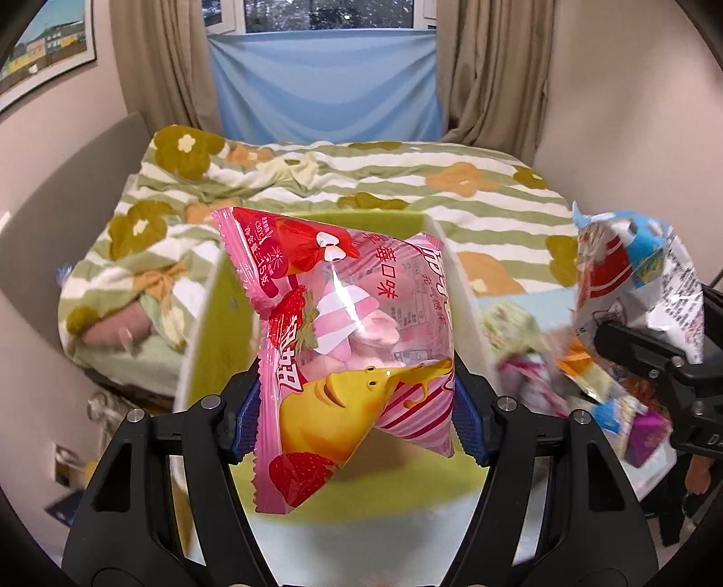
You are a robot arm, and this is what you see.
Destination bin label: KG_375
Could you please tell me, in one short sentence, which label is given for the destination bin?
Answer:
The destination bin's label is KG_375.
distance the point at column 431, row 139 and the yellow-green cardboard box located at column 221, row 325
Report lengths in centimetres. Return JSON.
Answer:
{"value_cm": 150.6}
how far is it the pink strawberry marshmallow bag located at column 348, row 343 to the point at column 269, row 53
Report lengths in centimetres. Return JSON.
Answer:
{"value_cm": 150.5}
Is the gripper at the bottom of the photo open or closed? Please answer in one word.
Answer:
Open
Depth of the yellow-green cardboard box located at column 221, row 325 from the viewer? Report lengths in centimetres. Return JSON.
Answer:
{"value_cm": 26.0}
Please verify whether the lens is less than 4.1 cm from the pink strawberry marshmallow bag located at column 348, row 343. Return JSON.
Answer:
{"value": false}
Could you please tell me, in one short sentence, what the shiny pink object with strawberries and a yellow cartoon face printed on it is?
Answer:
It is a packaged snack or sweet in a sealed plastic wrapper.
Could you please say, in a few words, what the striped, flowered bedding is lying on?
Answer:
On the bed
